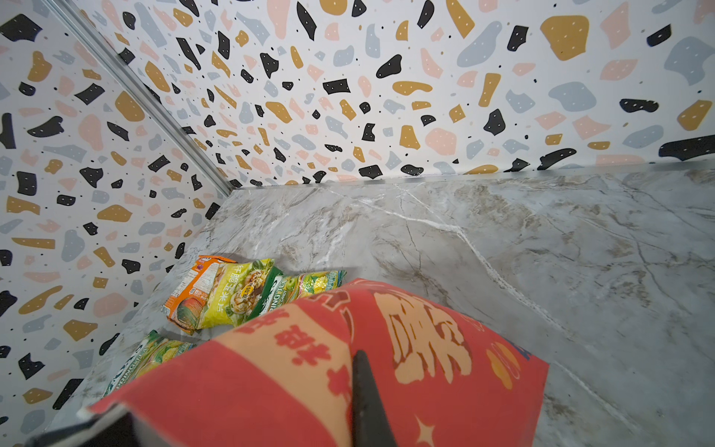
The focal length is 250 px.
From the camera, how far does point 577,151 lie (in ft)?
1.345

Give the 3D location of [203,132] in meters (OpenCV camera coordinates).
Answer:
(-0.413, -0.233, 0.698)

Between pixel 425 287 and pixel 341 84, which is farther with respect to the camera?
pixel 341 84

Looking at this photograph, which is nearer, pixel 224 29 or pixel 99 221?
pixel 224 29

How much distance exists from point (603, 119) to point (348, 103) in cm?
40.6

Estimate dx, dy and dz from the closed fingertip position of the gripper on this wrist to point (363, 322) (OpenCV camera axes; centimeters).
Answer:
(0.5, -1.4, 0.3)

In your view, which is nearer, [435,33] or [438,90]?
[435,33]

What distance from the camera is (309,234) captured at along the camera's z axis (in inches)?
21.47

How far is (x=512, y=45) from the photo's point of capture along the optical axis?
345 millimetres

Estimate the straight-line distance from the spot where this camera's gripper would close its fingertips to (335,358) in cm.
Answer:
1.9

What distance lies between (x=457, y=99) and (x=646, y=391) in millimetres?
399

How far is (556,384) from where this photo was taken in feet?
0.842

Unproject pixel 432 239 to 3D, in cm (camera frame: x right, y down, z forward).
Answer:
(13.5, 2.8, 42.1)

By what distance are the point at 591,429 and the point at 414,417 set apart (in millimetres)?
272

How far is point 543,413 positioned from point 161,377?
1.089 ft

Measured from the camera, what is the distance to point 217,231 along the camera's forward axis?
2.294 feet

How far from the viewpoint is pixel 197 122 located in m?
0.678

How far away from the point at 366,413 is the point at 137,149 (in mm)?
845

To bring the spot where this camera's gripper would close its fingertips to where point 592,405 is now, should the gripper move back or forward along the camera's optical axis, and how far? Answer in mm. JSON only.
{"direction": "forward", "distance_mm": 145}

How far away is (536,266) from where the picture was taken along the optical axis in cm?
33.4

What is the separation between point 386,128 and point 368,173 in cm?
12.6

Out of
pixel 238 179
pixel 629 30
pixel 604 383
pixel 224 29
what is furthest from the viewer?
pixel 238 179

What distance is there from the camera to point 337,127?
1.789 feet

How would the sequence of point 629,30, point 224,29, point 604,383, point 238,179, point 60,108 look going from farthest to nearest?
point 238,179, point 60,108, point 224,29, point 629,30, point 604,383

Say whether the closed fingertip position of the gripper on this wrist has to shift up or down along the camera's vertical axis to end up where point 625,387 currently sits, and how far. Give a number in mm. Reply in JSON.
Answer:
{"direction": "down", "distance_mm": 97}

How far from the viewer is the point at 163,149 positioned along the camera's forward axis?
700 millimetres

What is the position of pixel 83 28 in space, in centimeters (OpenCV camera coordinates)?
(-58.8, -39.7, 55.0)
